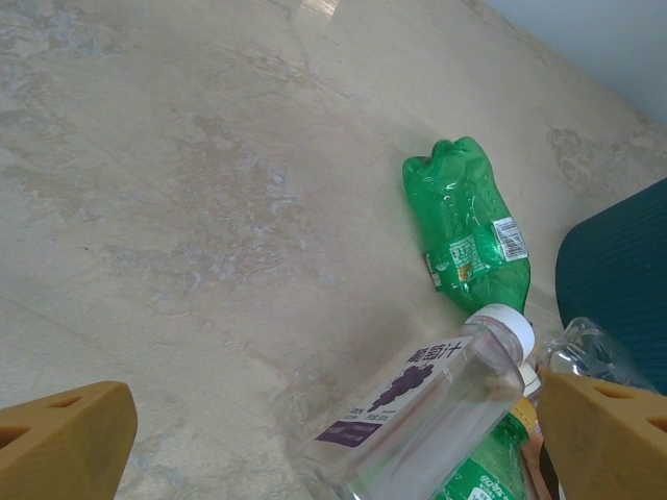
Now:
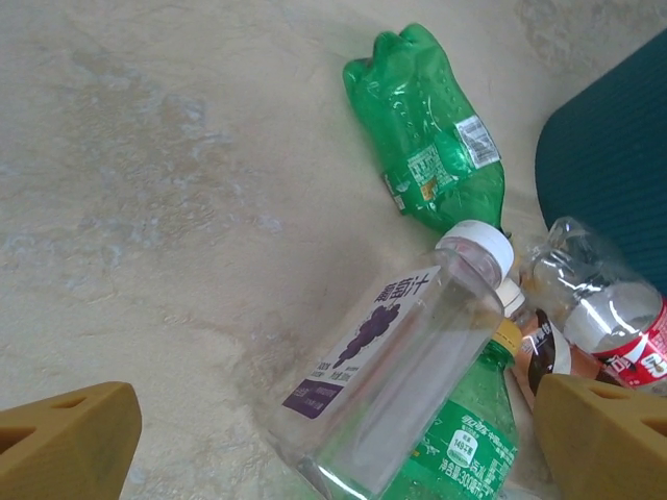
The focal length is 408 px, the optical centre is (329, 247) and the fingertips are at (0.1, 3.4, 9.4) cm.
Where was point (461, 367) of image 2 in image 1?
[482, 430]
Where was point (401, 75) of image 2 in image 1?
[453, 175]
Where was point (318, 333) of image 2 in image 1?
[352, 382]
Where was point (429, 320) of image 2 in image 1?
[452, 388]
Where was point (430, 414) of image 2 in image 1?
[452, 467]
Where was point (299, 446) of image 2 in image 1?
[338, 470]
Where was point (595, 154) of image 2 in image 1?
[611, 267]
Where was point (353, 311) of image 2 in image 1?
[385, 369]
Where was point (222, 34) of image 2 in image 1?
[309, 120]
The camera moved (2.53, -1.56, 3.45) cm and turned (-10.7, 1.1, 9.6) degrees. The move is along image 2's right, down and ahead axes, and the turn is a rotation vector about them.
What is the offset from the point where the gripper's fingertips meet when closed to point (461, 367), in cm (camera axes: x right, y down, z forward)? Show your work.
Same point in image 1: (482, 430)
Lens distortion: small
Corrected for the turn = (482, 430) rotated by (10.7, -1.1, -9.6) degrees = (485, 319)
Disparity in y = 319 - 367 = -48 px
Pixels from centre = 319 - 247 = 72 px
Depth = (focal length * move down - pixels from centre * move ahead) / disparity = (408 * (-1.56) - 72 * 3.45) / (-48) = (-636.48 - 248.4) / (-48) = -884.88 / (-48) = 18.4 cm
Right of the camera = (x - centre x) * depth / focal length = (461 - 329) * 18.4 / 408 = 6.0 cm
Down from the camera = (y - centre y) * depth / focal length = (367 - 247) * 18.4 / 408 = 5.4 cm
From the fingertips = (right, down, depth) - fingertips = (6.0, 5.4, 18.4) - (0.1, 3.4, 9.4) = (5.9, 2.0, 9.0) cm
Between the fingers? no
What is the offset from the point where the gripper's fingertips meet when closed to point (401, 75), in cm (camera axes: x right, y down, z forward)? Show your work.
Same point in image 1: (453, 175)
Lens distortion: small
Corrected for the turn = (453, 175) rotated by (10.7, -1.1, -9.6) degrees = (430, 73)
Disparity in x = 430 - 401 = 29 px
Pixels from centre = 430 - 329 = 101 px
Depth = (focal length * move right - pixels from centre * move ahead) / disparity = (408 * 2.53 - 101 * 3.45) / 29 = (1032.24 - 348.45) / 29 = 683.79 / 29 = 23.6 cm
Right of the camera = (x - centre x) * depth / focal length = (401 - 329) * 23.6 / 408 = 4.2 cm
Down from the camera = (y - centre y) * depth / focal length = (75 - 247) * 23.6 / 408 = -9.9 cm
From the fingertips = (right, down, depth) - fingertips = (4.2, -9.9, 23.6) - (0.1, 3.4, 9.4) = (4.1, -13.3, 14.2) cm
Between the fingers? no
